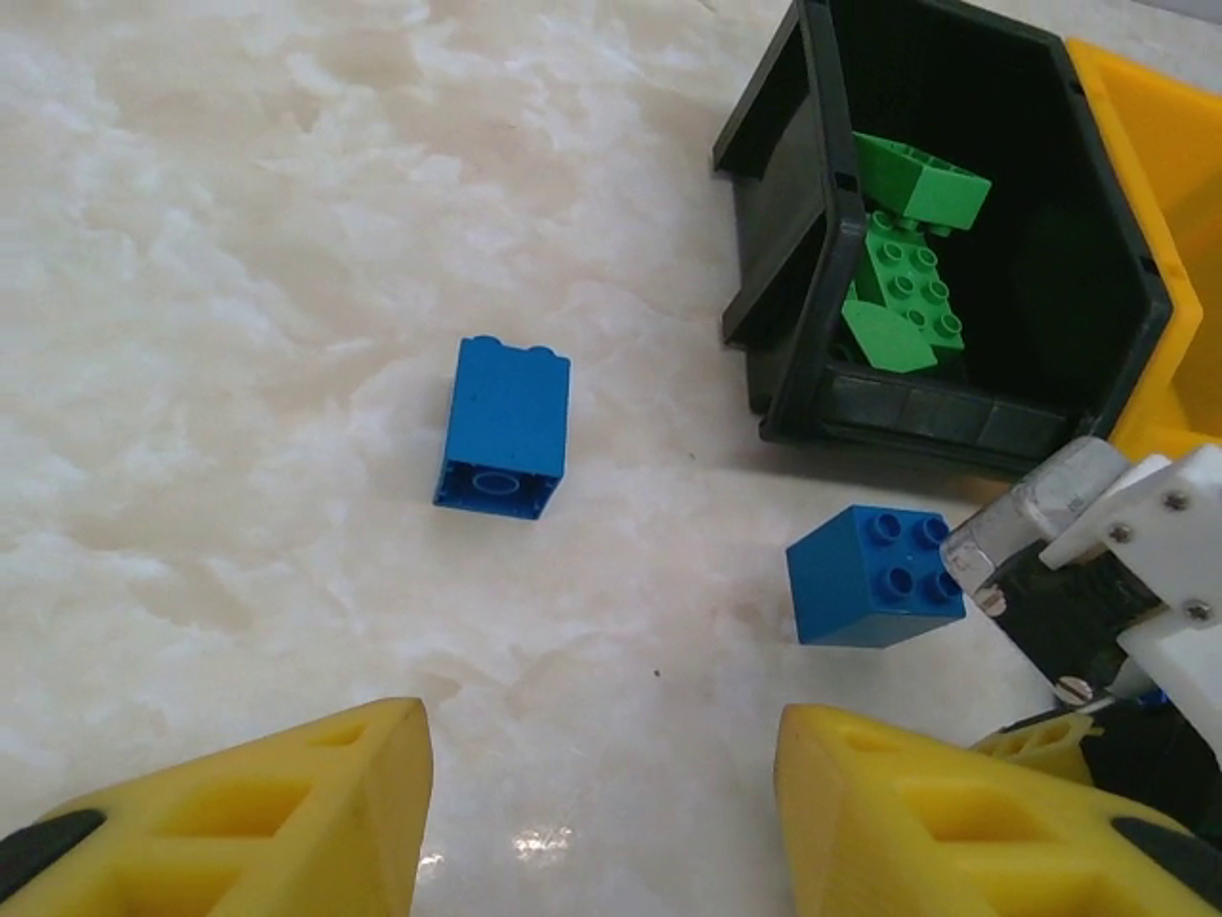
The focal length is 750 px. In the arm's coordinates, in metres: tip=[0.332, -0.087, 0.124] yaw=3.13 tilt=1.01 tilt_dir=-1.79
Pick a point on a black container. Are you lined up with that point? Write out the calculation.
Black container: at (783, 268)
Going straight down, the gripper lands at: (463, 812)
Error right in the image: about 0.076 m
Error up in the image: about 0.154 m
Image right, in the arm's axes = (cos(yaw), sin(yaw)) = (cos(3.13), sin(3.13)) = (-1.000, 0.012)
Image up, in the arm's axes = (-sin(yaw), cos(yaw)) = (-0.012, -1.000)
Move = error right * image right + error up * image up = 0.076 * (-1.000, 0.012) + 0.154 * (-0.012, -1.000) = (-0.078, -0.153) m
New position = tip + move = (0.332, -0.087) + (-0.078, -0.153) = (0.254, -0.240) m
Length of the move = sqrt((-0.078)^2 + (-0.153)^2) = 0.172 m
Lined up (within 0.02 m)? 0.172 >= 0.02, so no
